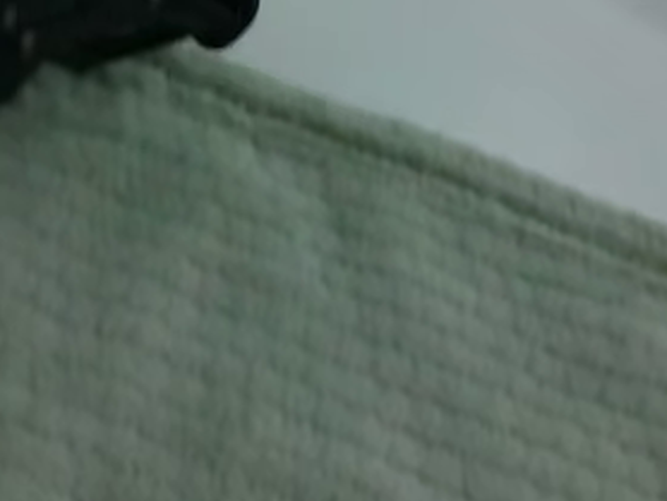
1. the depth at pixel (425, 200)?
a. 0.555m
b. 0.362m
b
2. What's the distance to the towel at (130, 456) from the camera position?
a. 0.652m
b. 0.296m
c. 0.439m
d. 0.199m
b
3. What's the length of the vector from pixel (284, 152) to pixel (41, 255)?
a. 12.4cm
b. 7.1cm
b
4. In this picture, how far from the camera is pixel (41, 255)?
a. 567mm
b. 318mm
b
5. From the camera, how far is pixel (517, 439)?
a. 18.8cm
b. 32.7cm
b
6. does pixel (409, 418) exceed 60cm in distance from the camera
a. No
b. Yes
a
